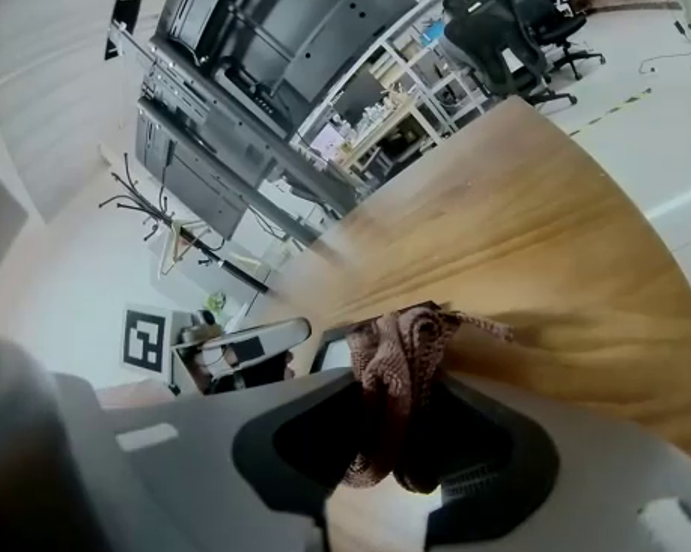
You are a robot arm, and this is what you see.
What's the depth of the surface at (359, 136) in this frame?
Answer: 225.3 cm
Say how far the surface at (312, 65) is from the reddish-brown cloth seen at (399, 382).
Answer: 64.2 cm
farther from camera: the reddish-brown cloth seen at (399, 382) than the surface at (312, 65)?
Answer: no
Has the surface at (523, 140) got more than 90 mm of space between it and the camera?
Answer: yes
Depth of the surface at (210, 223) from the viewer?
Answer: 107.1 cm
